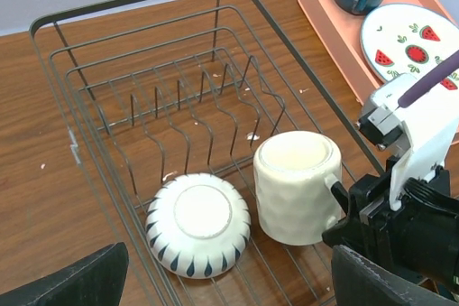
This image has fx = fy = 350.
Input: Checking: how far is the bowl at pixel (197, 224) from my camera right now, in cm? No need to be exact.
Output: roughly 33cm
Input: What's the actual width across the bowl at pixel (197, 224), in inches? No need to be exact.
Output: roughly 4in
